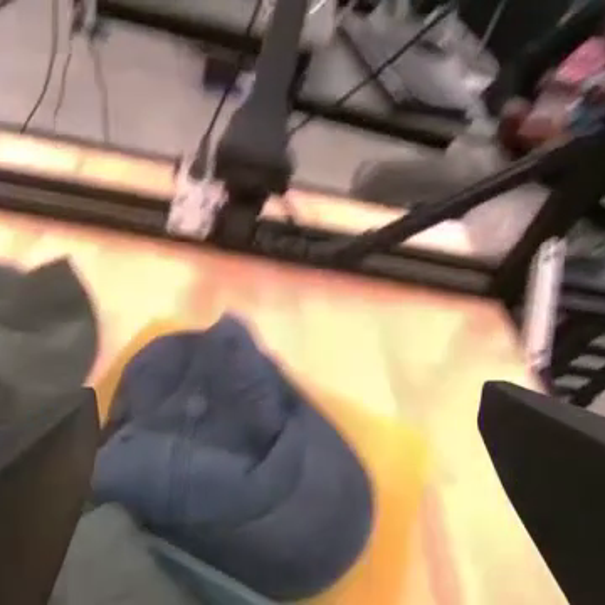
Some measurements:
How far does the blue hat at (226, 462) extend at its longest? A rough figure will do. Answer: It's 0.21 meters long.
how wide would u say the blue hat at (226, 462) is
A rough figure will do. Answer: Probably around 0.13 meters.
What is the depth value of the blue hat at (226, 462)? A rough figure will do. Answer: Roughly 0.34 meters from the viewpoint.
